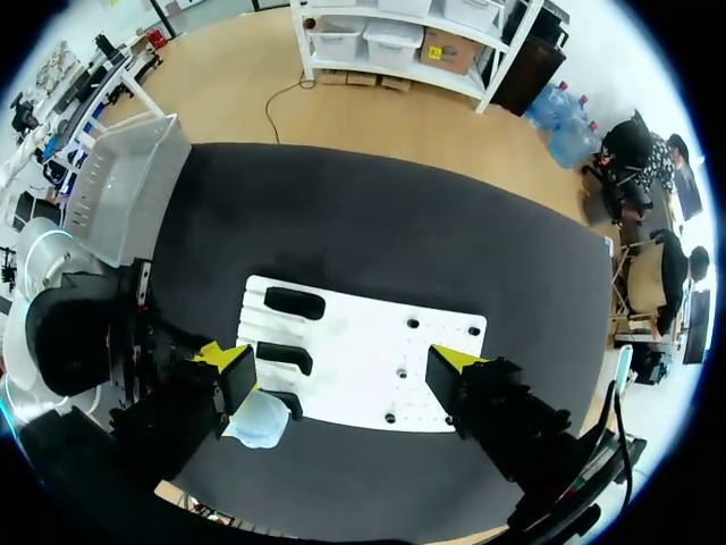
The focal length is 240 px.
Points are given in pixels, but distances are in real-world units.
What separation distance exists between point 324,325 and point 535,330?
0.297m

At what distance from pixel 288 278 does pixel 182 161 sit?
0.278 meters

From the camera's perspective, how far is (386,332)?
258mm

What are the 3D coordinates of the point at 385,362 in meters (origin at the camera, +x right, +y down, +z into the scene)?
(0.041, 0.110, 0.253)

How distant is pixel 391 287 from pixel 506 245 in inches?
6.89

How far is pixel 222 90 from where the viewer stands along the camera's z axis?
1251 mm

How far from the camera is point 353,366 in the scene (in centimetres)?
25.3

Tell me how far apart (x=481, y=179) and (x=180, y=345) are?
1.360m

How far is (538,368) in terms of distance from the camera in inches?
9.78

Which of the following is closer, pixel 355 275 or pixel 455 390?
pixel 455 390

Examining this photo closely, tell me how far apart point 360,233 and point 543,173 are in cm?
158.1

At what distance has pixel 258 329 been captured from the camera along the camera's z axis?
0.260 m

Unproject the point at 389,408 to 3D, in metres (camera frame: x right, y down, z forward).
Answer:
(0.048, 0.168, 0.244)

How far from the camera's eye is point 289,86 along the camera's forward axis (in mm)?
1218

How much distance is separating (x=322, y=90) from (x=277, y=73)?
44.9cm

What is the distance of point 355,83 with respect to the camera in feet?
3.866

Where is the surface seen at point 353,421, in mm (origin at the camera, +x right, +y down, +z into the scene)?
(5, 186, 241)

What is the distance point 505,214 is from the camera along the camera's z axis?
0.286 meters

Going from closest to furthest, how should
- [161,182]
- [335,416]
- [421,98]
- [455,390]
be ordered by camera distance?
[455,390], [335,416], [161,182], [421,98]

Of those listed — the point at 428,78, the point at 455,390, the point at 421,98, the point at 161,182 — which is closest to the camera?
the point at 455,390

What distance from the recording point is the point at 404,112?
1.156 meters

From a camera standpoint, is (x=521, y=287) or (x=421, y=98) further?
(x=421, y=98)
